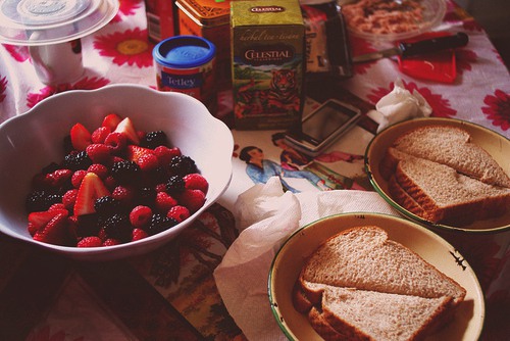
The true width of the black-handled knife is 19 mm.
A grasp on the tetley tea tin requires a jaw opening of about 90 mm.
Lengthwise, the blue plastic lid at (x=184, y=51) comes in at around 83 mm.
The estimated width of the red plastic object is 88 mm.
Comparing how far the tetley tea tin and the black-handled knife are from the camera, the farther is the black-handled knife.
Between the red plastic object and the blue plastic lid at (x=184, y=51), the more distant from the lens is the red plastic object.
